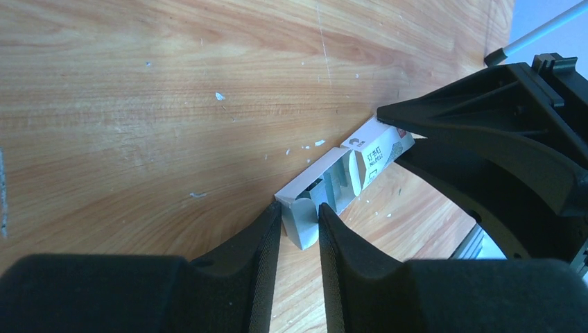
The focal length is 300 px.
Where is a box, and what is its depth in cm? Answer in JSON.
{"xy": [333, 180], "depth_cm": 16.5}
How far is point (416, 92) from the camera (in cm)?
26.6
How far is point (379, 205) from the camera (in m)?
0.245
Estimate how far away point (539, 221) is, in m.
0.152
